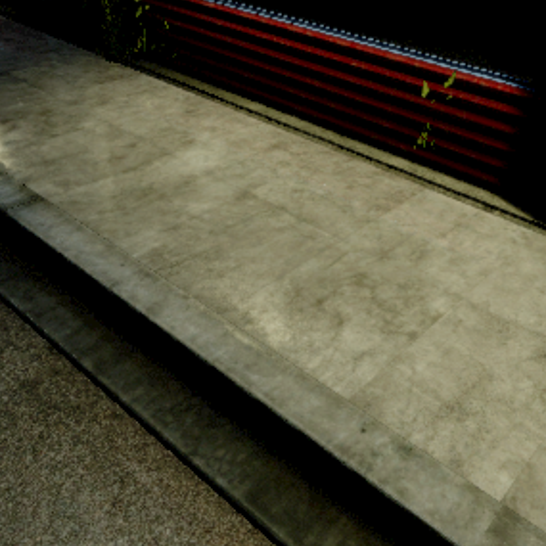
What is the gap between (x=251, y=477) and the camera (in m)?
3.14

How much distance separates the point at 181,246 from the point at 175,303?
2.29 ft

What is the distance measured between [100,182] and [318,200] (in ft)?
6.07

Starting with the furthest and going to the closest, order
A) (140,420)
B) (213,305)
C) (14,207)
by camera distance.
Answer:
(14,207), (213,305), (140,420)

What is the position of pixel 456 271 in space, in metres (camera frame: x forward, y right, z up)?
(4.35, 1.33, 0.02)

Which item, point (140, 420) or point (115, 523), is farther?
point (140, 420)

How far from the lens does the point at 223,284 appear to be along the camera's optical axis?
4.13m

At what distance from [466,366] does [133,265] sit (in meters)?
2.27

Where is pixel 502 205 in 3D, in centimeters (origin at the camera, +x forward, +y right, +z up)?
(539, 207, 61)

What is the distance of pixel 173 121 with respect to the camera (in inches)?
251

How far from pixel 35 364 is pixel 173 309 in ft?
2.94

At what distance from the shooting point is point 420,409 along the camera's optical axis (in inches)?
129

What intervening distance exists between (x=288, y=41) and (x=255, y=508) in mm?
5068

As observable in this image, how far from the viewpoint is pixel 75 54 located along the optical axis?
8.08m

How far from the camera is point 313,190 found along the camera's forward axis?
17.3ft

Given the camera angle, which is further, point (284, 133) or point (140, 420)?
point (284, 133)

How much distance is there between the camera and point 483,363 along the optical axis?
359cm

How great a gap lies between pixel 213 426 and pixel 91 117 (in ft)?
13.6

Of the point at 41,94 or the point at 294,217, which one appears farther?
the point at 41,94

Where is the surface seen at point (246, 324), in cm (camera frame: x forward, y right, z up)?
(380, -16, -31)

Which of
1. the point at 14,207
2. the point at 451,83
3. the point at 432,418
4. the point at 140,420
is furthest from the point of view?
the point at 451,83

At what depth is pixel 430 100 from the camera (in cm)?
564

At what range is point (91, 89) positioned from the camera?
706 centimetres
